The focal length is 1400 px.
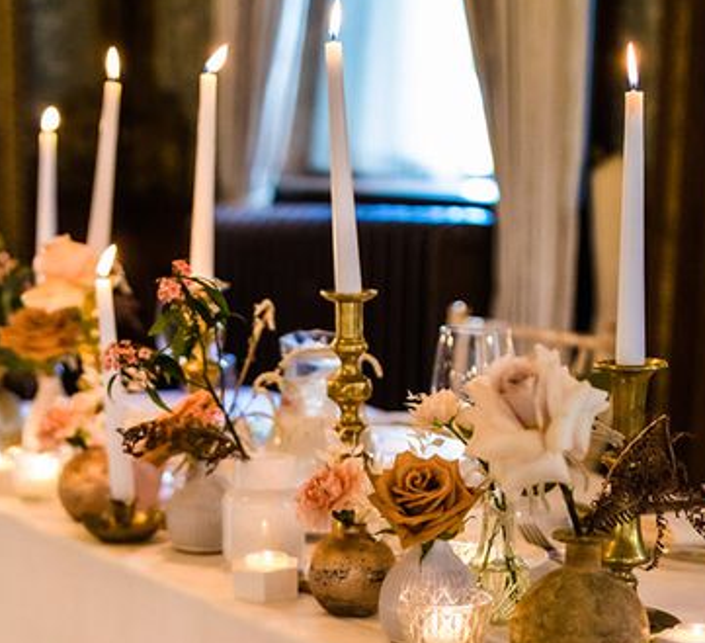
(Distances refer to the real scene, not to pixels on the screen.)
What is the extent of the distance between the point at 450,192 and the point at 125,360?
2.16m

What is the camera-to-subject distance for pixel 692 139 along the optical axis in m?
2.71

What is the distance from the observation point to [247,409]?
1612 mm

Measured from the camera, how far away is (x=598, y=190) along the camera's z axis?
9.58 ft

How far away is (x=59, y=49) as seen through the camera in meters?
4.36

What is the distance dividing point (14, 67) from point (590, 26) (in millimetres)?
2031

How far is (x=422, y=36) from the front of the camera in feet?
11.4

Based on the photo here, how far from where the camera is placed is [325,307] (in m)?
3.47

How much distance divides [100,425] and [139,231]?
2.71 metres

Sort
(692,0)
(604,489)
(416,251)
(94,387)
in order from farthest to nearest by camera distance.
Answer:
(416,251)
(692,0)
(94,387)
(604,489)

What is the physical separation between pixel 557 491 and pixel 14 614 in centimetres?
73

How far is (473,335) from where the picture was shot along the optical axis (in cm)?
139

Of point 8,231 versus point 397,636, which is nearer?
point 397,636

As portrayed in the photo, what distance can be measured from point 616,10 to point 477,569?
1.95 metres

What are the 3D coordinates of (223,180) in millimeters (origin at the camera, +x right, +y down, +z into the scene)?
(-363, -396, 3911)

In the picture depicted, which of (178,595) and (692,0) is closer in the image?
(178,595)

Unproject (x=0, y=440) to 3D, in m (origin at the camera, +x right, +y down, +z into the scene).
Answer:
(-0.45, 0.15, 1.77)

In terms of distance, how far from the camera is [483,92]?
10.2 feet

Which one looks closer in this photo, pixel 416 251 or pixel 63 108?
pixel 416 251

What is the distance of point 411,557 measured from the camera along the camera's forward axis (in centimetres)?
114

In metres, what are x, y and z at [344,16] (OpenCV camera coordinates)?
(-0.02, -0.80, 3.67)

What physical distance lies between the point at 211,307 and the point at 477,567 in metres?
0.35

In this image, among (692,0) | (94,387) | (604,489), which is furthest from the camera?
(692,0)
